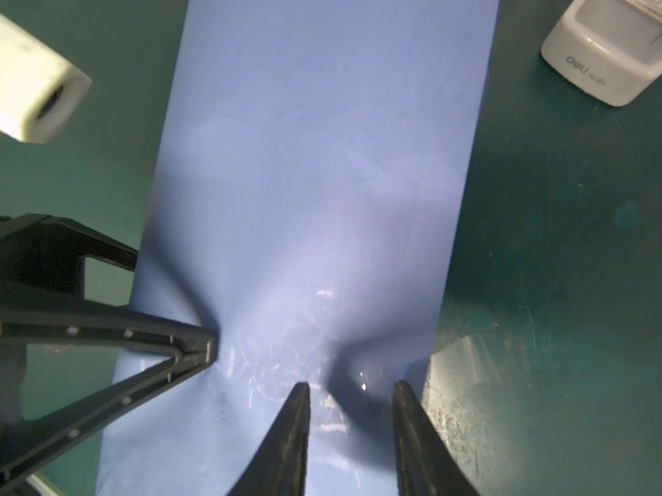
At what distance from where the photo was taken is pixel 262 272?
11.4cm

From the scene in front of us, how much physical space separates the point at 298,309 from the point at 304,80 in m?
0.082

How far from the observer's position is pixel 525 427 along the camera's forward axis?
0.149 m

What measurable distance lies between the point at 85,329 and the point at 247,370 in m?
0.056

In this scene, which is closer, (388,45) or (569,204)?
(388,45)

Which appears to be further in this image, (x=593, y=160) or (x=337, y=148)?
(x=593, y=160)

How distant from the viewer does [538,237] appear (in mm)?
145

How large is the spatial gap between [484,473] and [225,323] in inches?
6.43

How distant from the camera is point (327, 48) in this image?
9.9 centimetres

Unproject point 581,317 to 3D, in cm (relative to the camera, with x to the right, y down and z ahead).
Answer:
(13.2, 3.4, 13.9)

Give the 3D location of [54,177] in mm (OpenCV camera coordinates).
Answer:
(-267, -65, 282)

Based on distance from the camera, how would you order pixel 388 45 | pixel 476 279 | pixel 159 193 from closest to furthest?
pixel 388 45 → pixel 159 193 → pixel 476 279

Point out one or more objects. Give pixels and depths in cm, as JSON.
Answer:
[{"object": "white tape dispenser", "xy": [627, 52], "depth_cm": 11.1}, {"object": "paper", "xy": [304, 172], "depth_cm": 10.6}]

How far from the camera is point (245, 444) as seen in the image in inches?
4.67

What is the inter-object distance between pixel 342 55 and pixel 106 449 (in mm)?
196

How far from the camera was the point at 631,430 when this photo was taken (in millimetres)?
133

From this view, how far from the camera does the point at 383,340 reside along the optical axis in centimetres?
9.6

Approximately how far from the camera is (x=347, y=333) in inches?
3.96
